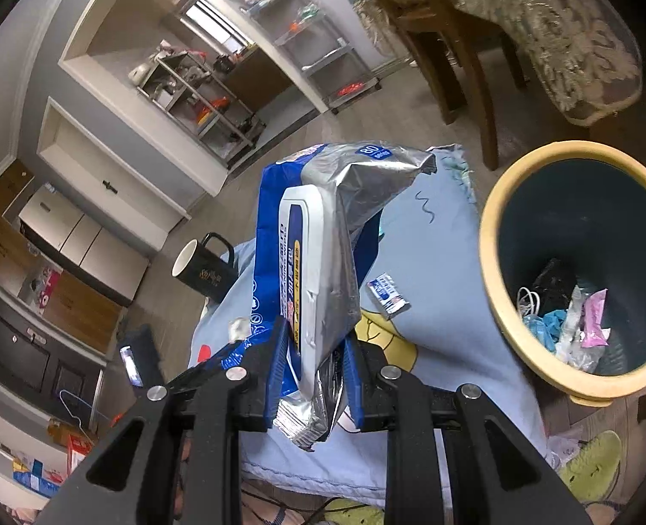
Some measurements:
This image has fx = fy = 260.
Question: How far into the scene is the point at x=192, y=329, counting from the camera? Use inches.
Answer: 41.9 inches from the camera.

Question: how far away is the trash bin seen at x=493, y=255 from the camera in this shot
Use inches.
Answer: It's roughly 7.5 inches from the lens.

Question: Give me the depth of the small blue-white sachet seen at x=389, y=293. Use inches.
Answer: About 10.4 inches.

Question: is the camera less than 20 inches away from the point at x=407, y=232
(yes/no)
Answer: yes

Question: Pick the nearer of the point at x=189, y=211 and the point at x=244, y=100.
Answer: Looks like the point at x=189, y=211.

Question: From the camera, how far is the point at x=262, y=443? Use inches.
Answer: That's 9.9 inches.

